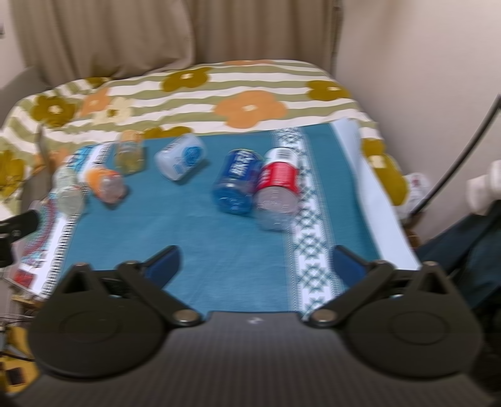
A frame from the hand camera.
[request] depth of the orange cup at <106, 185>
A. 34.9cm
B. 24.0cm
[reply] A.
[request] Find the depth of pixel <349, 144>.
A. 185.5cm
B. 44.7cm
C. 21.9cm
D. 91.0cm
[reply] B.
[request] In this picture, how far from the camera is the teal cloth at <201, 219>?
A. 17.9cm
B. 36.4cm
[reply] B.
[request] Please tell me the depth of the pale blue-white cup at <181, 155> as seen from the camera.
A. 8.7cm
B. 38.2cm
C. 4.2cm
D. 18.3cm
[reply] B.
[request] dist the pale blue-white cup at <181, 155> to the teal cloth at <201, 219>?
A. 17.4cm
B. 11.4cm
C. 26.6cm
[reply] B.
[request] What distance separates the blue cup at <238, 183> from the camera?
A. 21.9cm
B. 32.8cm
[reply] B.
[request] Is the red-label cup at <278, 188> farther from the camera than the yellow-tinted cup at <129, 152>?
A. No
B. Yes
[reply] A.
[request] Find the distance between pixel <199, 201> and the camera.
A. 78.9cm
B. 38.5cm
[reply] B.
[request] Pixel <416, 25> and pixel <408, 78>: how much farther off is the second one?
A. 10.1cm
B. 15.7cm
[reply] B.
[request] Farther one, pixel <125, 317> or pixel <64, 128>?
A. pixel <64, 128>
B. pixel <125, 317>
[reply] A.
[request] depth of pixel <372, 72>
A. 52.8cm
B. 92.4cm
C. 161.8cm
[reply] B.
